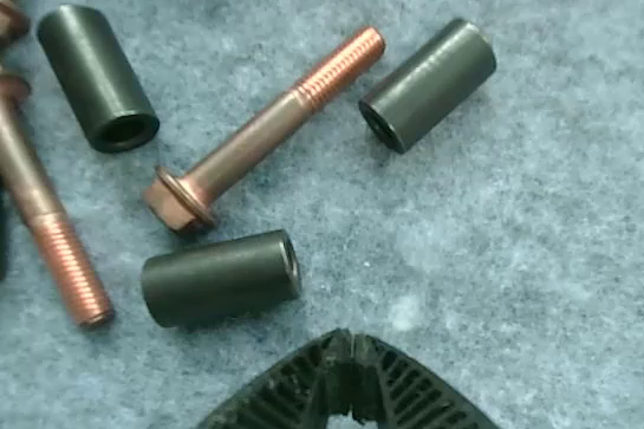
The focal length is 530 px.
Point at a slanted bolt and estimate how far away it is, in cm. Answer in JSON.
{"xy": [266, 118], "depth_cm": 13.6}
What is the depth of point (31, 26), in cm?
14.7
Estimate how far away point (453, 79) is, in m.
0.131
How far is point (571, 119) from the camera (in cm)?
14.6
